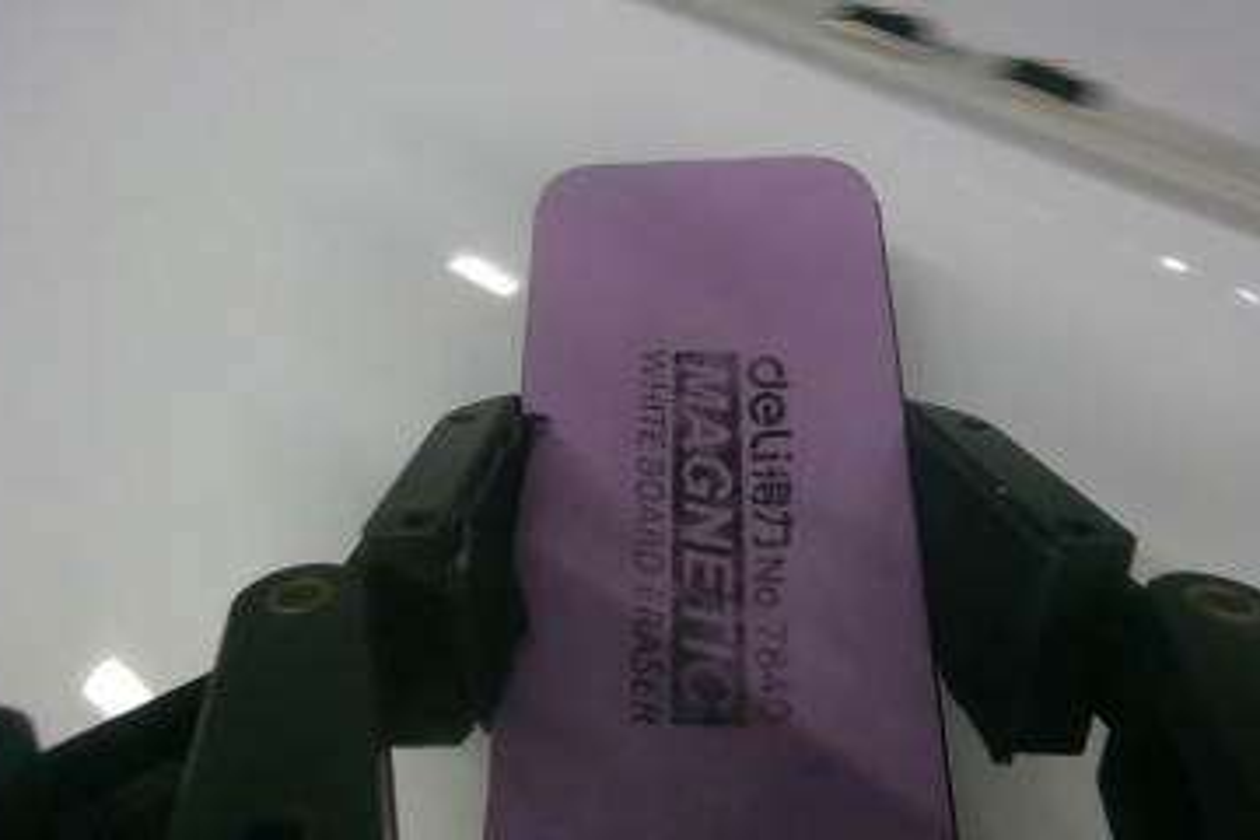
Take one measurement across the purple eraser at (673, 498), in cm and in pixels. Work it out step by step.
Actual size ≈ 4.2 cm
Edge pixels: (523, 498), (908, 498)
Size in the image = 908 − 523 = 385 px
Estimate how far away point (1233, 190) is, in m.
0.136
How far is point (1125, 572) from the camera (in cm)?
6.4
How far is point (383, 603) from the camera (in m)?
0.068
